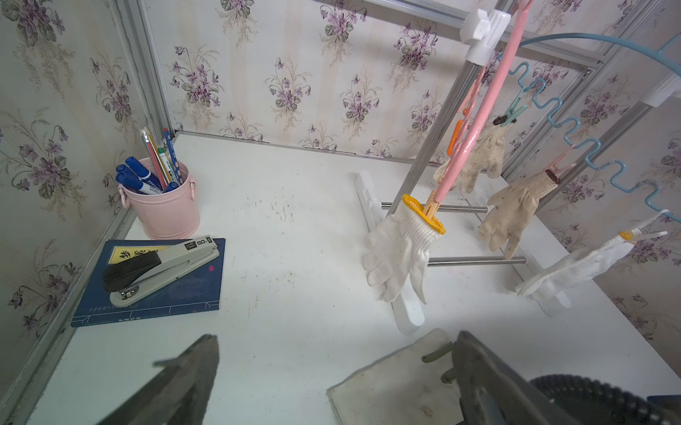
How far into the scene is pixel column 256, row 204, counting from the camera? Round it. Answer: Somewhere near 55 centimeters.
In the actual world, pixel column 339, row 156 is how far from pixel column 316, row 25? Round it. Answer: Close to 32 centimeters.
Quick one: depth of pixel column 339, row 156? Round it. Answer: Maybe 75 centimeters.
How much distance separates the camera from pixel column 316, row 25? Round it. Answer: 58 centimeters from the camera.
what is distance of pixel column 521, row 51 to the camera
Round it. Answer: The camera is 68 centimeters from pixel column 521, row 51.
